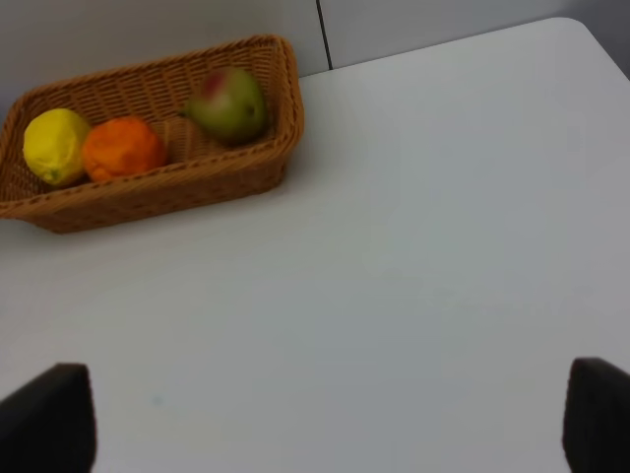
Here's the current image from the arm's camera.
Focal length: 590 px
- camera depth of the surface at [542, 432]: 364 millimetres.
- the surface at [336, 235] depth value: 503 millimetres.
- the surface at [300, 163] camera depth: 573 millimetres.
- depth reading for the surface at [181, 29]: 610 millimetres.
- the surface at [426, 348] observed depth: 416 millimetres.
